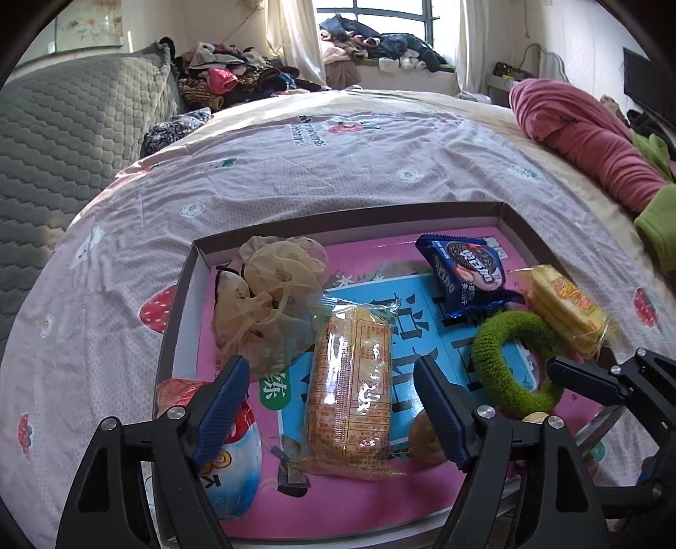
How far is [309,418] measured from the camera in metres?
0.12

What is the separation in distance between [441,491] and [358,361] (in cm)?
9.0

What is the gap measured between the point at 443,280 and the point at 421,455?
0.12 metres

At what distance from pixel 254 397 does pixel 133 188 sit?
497mm

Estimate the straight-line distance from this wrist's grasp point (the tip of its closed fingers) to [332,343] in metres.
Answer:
0.008

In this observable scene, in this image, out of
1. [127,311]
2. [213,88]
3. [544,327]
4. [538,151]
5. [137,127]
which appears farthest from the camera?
[213,88]

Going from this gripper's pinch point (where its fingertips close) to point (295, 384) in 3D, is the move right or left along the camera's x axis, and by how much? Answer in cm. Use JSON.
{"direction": "left", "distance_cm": 2.3}

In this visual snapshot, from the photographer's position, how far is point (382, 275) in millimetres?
200

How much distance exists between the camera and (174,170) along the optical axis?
39.2 cm

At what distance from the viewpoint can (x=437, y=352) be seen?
156 millimetres

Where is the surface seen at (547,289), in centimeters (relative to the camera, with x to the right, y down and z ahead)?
(15.0, 0.0, 13.8)

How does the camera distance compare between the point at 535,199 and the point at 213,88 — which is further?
the point at 213,88

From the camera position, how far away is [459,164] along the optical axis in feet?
1.03

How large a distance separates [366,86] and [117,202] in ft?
8.04

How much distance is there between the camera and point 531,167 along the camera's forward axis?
349 mm

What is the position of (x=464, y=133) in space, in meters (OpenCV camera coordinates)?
(0.283, -0.339, 0.442)

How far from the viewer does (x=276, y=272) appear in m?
0.15

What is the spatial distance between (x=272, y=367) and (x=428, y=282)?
5.11 inches

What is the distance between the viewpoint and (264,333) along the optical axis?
141 mm

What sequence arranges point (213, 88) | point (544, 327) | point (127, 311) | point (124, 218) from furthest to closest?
point (213, 88)
point (124, 218)
point (127, 311)
point (544, 327)

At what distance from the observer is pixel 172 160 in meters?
0.45

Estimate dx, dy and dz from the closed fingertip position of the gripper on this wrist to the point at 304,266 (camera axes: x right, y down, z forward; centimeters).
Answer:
(-1.7, -4.8, 2.4)

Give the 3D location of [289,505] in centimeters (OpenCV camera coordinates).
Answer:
(-2.4, 11.6, 10.2)

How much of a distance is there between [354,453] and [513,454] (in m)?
0.07

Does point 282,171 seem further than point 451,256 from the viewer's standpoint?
Yes

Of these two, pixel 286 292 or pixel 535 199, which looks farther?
pixel 535 199

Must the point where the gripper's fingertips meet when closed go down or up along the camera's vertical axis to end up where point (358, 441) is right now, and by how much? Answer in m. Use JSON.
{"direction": "down", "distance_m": 0.035}
